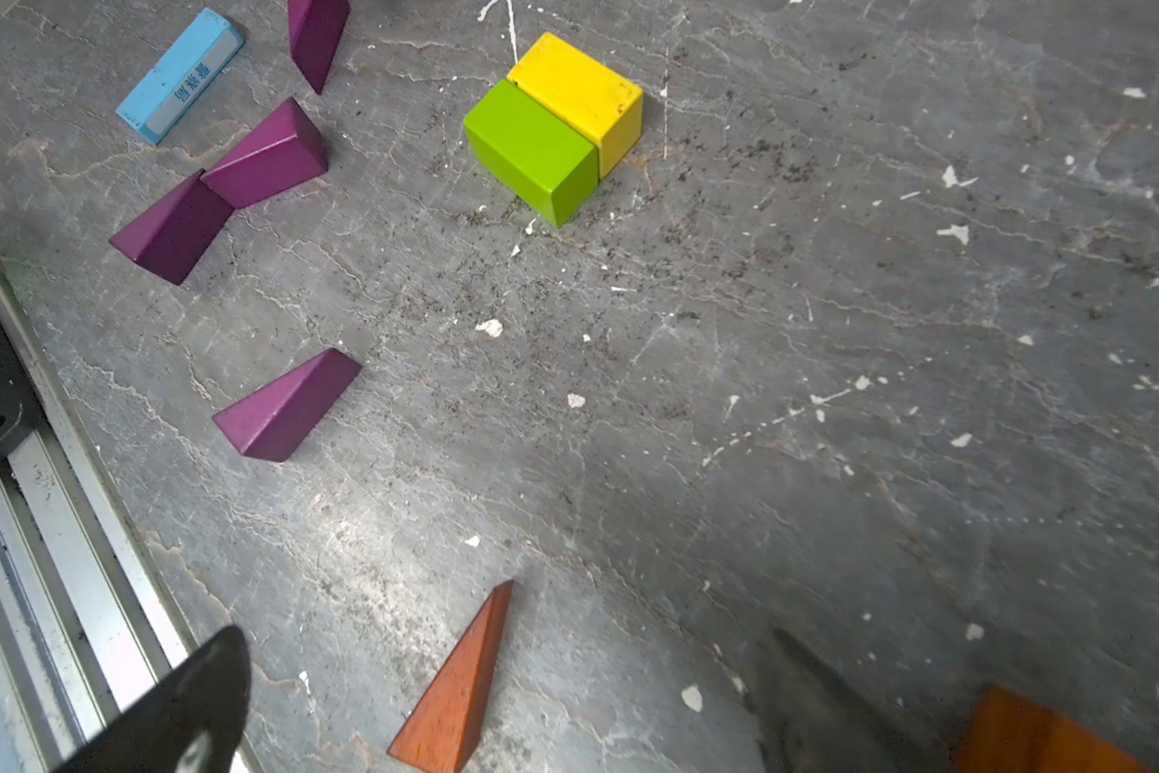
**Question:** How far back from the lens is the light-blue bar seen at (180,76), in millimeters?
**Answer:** 313 millimeters

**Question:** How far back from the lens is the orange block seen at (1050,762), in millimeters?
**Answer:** 139 millimeters

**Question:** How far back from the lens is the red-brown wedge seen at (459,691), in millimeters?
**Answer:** 175 millimeters

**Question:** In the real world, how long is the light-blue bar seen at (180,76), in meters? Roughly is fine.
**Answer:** 0.09 meters

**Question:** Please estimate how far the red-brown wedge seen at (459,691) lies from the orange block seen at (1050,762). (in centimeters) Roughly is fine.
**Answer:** 17 centimeters

